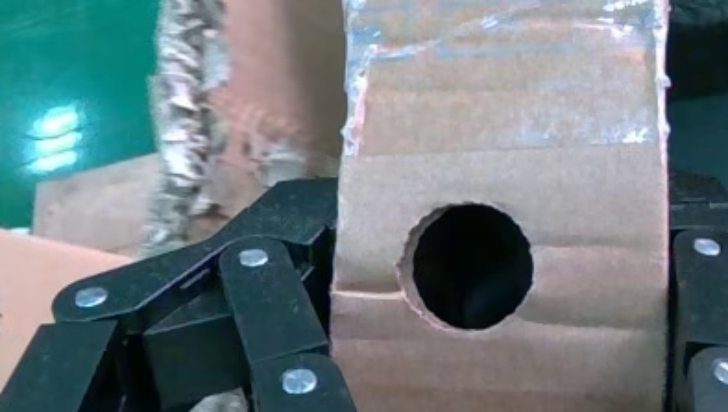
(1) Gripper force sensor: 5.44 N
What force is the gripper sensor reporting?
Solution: The gripper force sensor is reporting 5.44 N.
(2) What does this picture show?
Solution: A black robotic gripper is positioned around a piece of brown cardboard with a round hole in it, with more cardboard and a shiny green surface in the background.
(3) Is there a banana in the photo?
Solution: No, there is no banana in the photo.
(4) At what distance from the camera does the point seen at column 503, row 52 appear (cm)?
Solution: It's roughly 11.8 centimetres from the lens.
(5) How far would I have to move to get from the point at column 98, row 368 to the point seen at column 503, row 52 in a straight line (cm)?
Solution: ~6.9 centimetres
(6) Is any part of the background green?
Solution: Yes, there is a green surface in the background.
